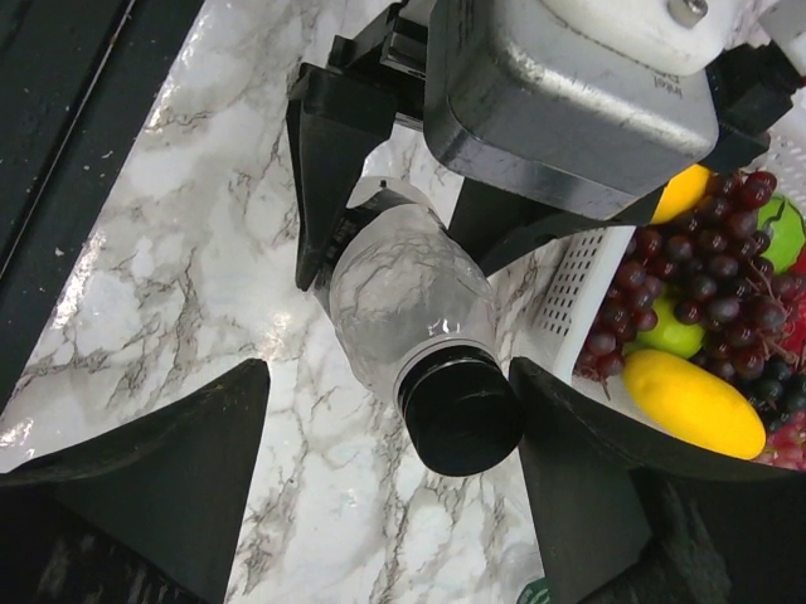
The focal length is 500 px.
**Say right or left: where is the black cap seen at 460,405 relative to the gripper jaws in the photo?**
Right

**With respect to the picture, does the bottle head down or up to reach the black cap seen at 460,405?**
Down

